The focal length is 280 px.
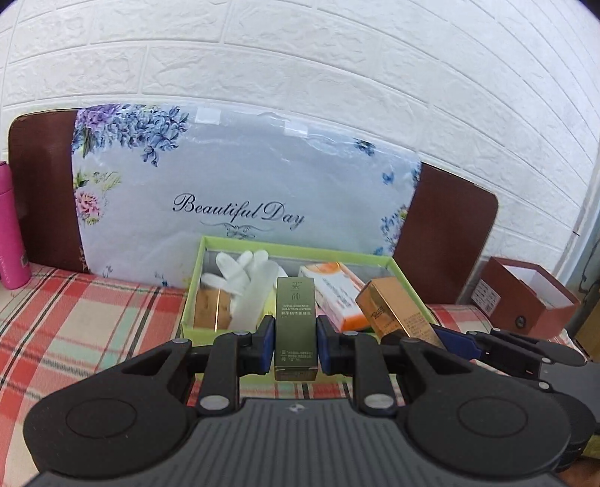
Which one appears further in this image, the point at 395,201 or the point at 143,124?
the point at 395,201

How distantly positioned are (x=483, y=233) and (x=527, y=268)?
285mm

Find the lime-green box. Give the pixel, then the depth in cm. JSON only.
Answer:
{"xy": [189, 296], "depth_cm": 25.4}

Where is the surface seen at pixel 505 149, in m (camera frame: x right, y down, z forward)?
(0.389, -0.193, 0.380)

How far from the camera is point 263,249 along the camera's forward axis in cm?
36.8

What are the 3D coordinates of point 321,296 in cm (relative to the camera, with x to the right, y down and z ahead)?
(3.0, 5.0, 32.1)

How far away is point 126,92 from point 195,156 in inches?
5.49

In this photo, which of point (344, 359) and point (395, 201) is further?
point (395, 201)

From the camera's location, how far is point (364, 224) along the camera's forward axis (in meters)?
0.388

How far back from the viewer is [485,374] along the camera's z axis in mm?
61

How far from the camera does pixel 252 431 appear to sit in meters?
0.050

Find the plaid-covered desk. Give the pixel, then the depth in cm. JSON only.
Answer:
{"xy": [94, 318], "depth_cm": 28.6}

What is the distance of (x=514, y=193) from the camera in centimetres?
43.1

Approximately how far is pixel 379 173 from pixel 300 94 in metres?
0.147

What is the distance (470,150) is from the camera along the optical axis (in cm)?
37.6

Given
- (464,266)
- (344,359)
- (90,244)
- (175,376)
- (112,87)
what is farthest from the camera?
(464,266)

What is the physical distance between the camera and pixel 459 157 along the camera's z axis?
381 mm

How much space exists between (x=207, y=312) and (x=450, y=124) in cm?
42.9

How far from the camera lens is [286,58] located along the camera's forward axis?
0.929ft

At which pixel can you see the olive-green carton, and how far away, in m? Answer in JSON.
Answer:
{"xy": [295, 322], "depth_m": 0.141}
